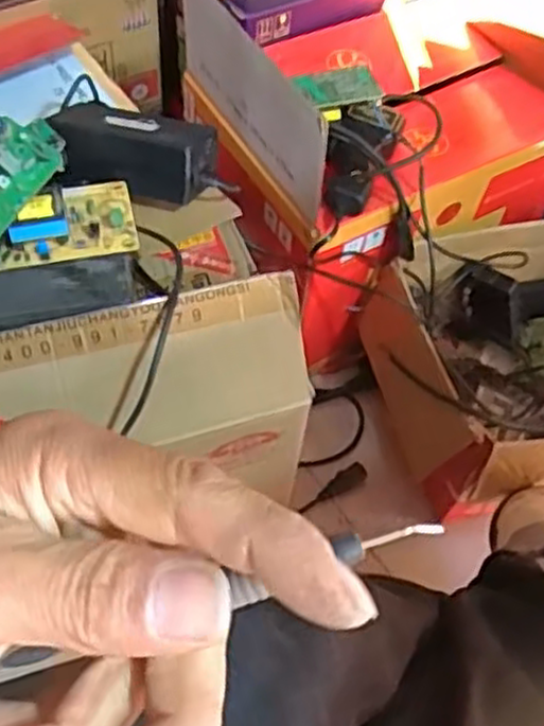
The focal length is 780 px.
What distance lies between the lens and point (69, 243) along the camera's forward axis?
590mm

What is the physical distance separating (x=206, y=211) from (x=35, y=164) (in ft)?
0.667

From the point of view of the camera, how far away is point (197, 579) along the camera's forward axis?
192 mm

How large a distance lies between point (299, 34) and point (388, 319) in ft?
1.265

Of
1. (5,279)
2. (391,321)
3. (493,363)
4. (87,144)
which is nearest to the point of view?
(5,279)

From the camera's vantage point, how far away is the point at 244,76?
743mm

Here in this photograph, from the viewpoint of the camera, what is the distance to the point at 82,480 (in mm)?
203

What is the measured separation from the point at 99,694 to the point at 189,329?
39.5 cm

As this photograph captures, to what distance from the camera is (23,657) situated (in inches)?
8.30

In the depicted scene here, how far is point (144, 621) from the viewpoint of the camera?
0.190 metres

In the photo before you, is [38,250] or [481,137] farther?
[481,137]

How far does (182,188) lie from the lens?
69.2 cm

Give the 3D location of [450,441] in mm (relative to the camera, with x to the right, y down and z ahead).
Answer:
(167, 70, 755)

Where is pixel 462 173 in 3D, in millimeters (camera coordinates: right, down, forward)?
(204, -203, 817)

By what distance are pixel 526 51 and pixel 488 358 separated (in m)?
0.372

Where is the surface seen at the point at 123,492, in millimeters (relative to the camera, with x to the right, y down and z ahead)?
(-36, 31, 199)

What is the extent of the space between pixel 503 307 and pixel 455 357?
0.083 m

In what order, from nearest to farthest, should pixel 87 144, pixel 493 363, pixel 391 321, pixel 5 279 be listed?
pixel 5 279
pixel 87 144
pixel 391 321
pixel 493 363

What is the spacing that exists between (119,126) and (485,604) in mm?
507

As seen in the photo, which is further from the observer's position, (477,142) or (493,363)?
(493,363)

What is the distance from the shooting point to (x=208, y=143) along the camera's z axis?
27.71 inches

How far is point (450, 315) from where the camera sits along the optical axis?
3.118ft
